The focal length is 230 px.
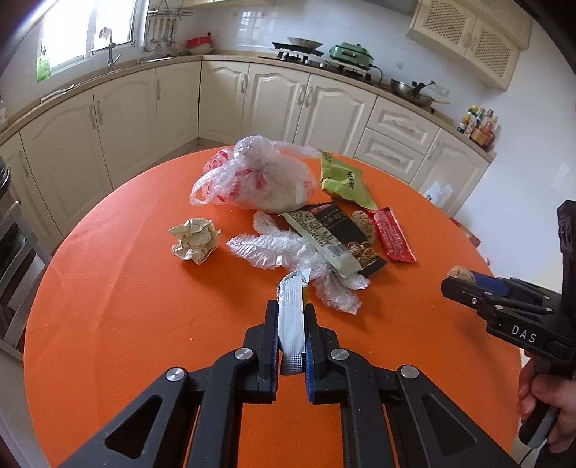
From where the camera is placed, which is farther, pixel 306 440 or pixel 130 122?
pixel 130 122

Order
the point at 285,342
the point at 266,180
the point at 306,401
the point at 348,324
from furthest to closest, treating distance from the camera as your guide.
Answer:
the point at 266,180 → the point at 348,324 → the point at 306,401 → the point at 285,342

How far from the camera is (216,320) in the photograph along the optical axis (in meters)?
0.144

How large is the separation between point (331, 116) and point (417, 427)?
1.458 metres

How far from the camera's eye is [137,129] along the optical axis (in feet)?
3.488

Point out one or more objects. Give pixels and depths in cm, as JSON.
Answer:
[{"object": "black wrapper", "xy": [346, 234], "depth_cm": 21.8}, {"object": "pale-green wrapper", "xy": [316, 234], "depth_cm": 20.1}, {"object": "orange table", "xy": [105, 307], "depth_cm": 12.5}]

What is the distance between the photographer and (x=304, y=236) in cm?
19.6

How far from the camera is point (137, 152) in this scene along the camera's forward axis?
115.1 cm

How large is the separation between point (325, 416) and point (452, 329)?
155 millimetres

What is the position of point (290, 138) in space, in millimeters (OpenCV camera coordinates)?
(14, -646, 1449)

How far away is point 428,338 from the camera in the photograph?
160 millimetres

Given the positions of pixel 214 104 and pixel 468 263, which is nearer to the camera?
pixel 468 263

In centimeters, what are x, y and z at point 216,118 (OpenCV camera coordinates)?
(-53.1, -87.8, 151.8)

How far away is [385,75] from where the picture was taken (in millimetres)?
1350

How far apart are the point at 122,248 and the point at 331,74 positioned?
1.368m

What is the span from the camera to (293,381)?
0.405 feet

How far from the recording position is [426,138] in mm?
1096

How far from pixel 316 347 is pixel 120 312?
0.143m
